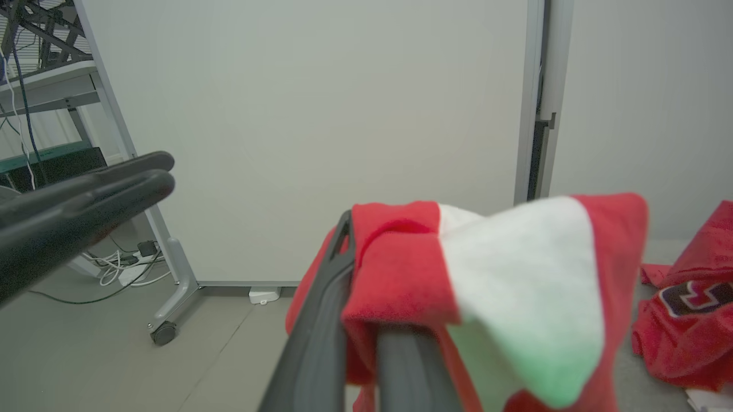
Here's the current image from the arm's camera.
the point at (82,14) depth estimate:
616 mm
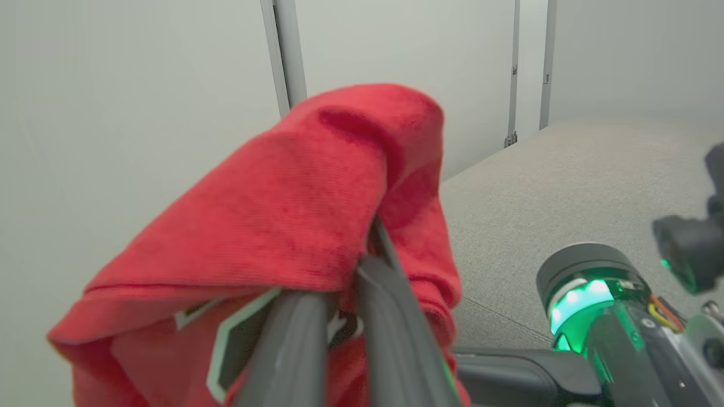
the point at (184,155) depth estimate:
634 mm
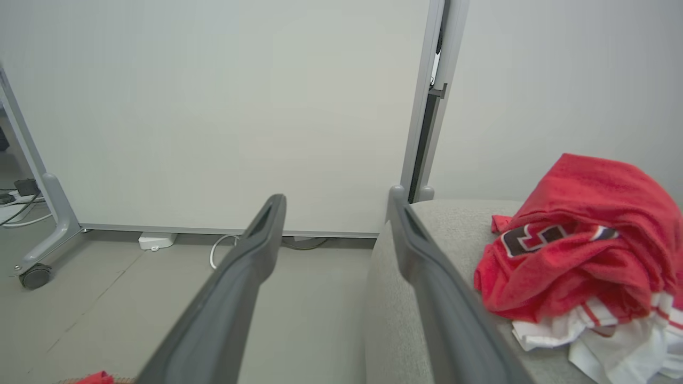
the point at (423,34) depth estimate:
538 mm
